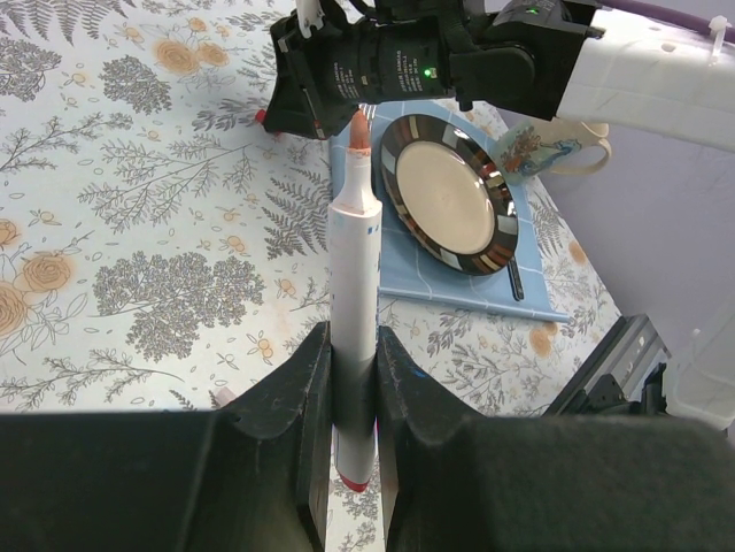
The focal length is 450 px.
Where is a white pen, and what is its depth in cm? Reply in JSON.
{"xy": [354, 265], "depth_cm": 10.4}
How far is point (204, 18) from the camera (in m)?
0.477
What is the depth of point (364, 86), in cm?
35.5
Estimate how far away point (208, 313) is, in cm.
36.4
